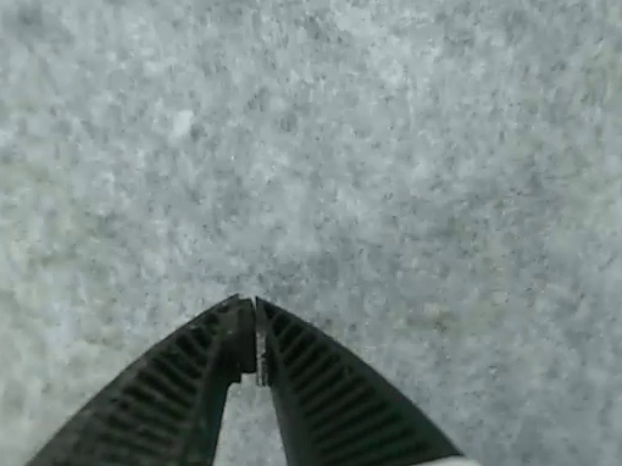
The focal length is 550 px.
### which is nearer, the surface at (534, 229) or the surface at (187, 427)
surface at (187, 427)

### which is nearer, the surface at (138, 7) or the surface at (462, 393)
surface at (138, 7)

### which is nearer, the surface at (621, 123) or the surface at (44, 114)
surface at (44, 114)

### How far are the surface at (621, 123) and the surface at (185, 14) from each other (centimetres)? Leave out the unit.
11.7

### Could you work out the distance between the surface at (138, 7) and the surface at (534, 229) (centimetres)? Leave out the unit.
11.4

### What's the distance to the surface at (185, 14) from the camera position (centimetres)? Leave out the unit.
13.1

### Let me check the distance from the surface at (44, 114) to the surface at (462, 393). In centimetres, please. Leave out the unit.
12.6

